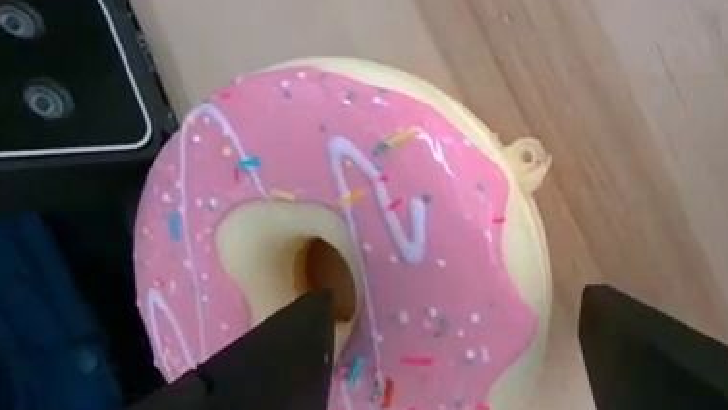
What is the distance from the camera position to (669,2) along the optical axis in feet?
0.327

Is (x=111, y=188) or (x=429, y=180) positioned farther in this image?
(x=111, y=188)

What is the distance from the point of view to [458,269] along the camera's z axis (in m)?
0.092

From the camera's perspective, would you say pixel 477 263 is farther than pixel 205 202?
No

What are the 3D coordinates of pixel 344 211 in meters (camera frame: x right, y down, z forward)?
(-0.003, 0.001, 0.099)

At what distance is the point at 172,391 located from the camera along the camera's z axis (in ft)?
0.232

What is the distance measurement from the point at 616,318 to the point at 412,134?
0.132ft

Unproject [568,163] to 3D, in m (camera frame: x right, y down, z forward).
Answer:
(0.037, -0.007, 0.110)

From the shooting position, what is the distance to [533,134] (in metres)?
0.113

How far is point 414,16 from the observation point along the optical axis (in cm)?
12.2

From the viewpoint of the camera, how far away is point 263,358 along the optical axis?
3.09 inches

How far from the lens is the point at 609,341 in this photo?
3.58 inches

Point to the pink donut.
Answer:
(329, 275)

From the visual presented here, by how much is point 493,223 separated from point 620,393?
0.101ft

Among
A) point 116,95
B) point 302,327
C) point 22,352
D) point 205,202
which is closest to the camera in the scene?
point 302,327

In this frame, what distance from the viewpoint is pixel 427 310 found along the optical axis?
0.095 m

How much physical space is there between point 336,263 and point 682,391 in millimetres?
65
